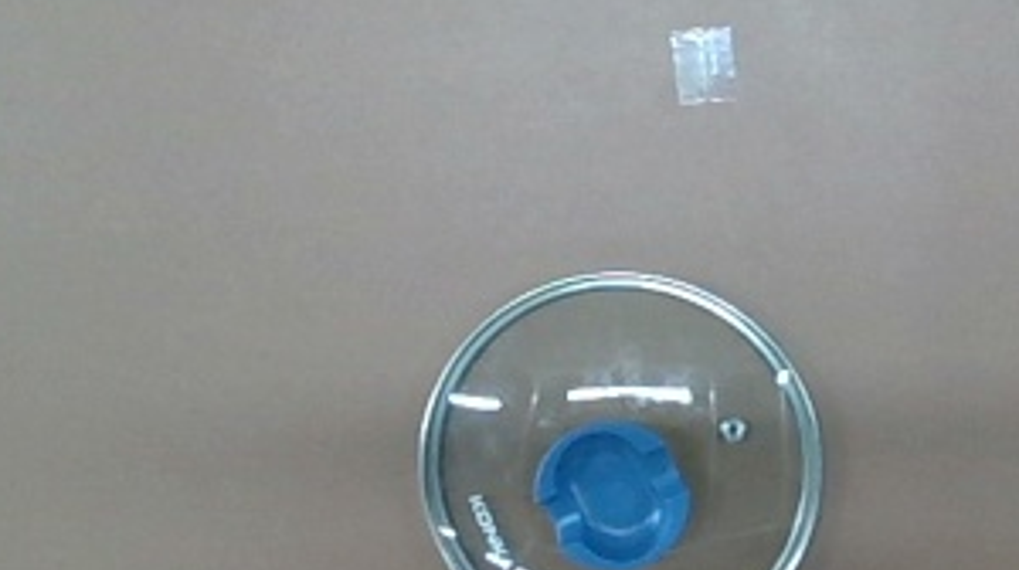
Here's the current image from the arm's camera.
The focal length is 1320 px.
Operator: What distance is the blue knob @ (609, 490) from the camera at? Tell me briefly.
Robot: Looking through the camera, the blue knob @ (609, 490) is about 52 cm away.
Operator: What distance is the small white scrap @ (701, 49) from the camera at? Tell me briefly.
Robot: Looking through the camera, the small white scrap @ (701, 49) is about 54 cm away.
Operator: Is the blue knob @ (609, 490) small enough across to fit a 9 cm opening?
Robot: yes
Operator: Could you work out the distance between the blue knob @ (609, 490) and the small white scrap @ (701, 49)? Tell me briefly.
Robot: Between the blue knob @ (609, 490) and the small white scrap @ (701, 49), the distance is 18 cm.
